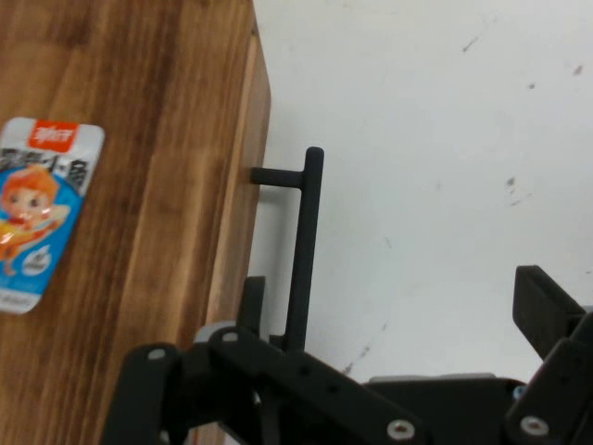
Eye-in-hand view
measured depth of the handle located at 302,249: 41.6 cm.
Euclidean the packet located at 38,214–pixel 203,309: 12.0 cm.
direct distance the handle located at 302,249–pixel 574,398: 31.8 cm.
pixel 574,398 depth (from camera): 10.1 cm.
viewer distance to the packet located at 38,214: 35.1 cm.
pixel 569,36 to pixel 570,82 dist: 5.0 cm.
